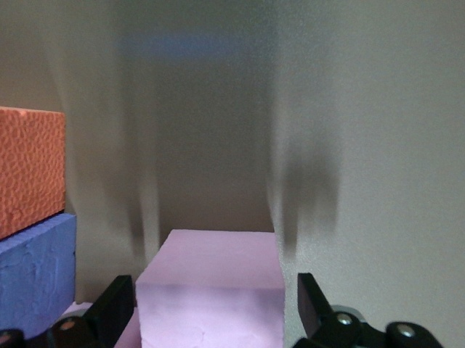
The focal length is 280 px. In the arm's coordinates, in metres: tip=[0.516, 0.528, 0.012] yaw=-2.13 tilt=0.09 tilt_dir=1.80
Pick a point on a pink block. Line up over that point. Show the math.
Pink block: at (211, 290)
Going straight down, the gripper lands at: (215, 277)
Error right in the image ≈ 0.004 m
Error up in the image ≈ 0.022 m (measured parallel to the ground, though from here the point appears below the landing spot)
Image right, in the arm's axes = (cos(yaw), sin(yaw)) = (cos(-2.13), sin(-2.13)) = (-0.531, -0.848)
Image up, in the arm's axes = (-sin(yaw), cos(yaw)) = (0.848, -0.531)
Move = error right * image right + error up * image up = 0.004 * (-0.531, -0.848) + 0.022 * (0.848, -0.531) = (0.017, -0.015) m
Goal = tip + move = (0.516, 0.528) + (0.017, -0.015) = (0.533, 0.513) m
Distance to move = sqrt(0.017^2 + (-0.015)^2) = 0.023 m
Lined up before moving (within 0.02 m)? 0.023 >= 0.02, so no
